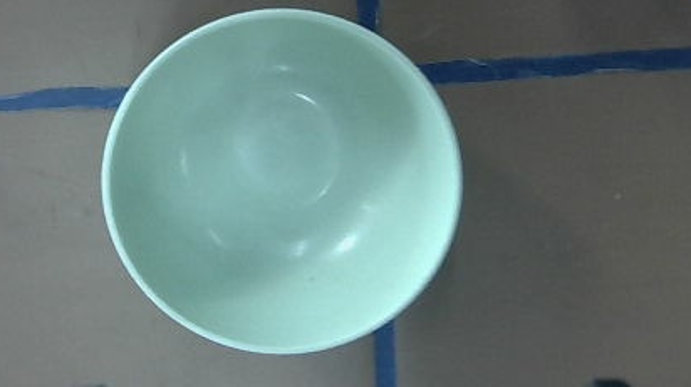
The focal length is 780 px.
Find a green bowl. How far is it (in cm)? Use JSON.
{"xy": [282, 176], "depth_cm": 34.4}
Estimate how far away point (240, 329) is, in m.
0.312
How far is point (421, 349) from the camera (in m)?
0.372
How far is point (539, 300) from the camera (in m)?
0.370
